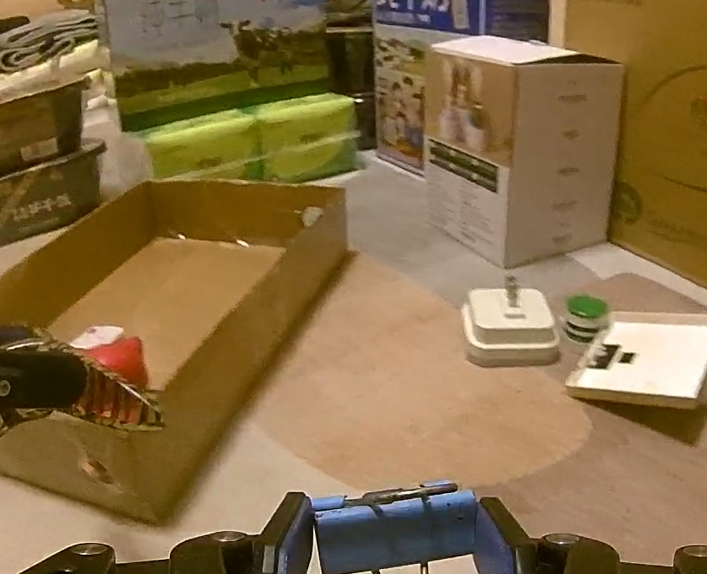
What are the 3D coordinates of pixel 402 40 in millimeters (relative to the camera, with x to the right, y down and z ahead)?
(55, -296, 715)

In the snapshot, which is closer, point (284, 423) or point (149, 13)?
point (284, 423)

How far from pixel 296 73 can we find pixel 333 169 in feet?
0.432

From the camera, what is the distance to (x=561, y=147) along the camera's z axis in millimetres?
511

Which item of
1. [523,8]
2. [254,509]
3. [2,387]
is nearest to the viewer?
[2,387]

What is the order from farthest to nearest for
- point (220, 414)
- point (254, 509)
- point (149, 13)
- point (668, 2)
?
point (149, 13)
point (668, 2)
point (220, 414)
point (254, 509)

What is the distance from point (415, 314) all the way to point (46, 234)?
47.5 cm

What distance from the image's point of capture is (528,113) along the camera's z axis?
48.2cm

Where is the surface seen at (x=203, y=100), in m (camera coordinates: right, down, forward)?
(-0.179, -0.225, 0.720)

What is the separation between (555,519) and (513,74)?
33.2 cm

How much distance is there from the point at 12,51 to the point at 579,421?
4.271 ft

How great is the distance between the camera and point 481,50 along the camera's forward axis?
514 millimetres

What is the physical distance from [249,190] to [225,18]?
0.261 metres

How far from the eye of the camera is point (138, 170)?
706 millimetres

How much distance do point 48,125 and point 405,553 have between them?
0.690 meters

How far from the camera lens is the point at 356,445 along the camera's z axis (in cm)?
35.3

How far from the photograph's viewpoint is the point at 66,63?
1.191m

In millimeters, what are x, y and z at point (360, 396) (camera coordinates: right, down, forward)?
(4, 69, 394)

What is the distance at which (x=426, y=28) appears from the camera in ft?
2.189

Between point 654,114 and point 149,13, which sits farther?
point 149,13

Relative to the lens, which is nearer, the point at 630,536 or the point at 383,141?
the point at 630,536

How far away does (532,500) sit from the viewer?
30.7 cm

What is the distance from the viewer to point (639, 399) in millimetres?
345
